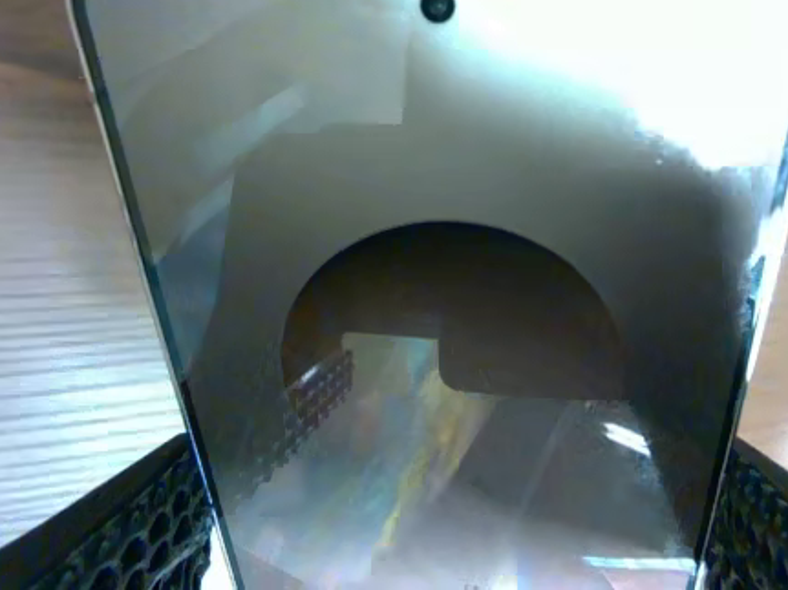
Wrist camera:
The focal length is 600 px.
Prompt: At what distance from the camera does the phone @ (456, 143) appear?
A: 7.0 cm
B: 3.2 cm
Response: A

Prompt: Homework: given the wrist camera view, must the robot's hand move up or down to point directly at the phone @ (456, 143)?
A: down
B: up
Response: B

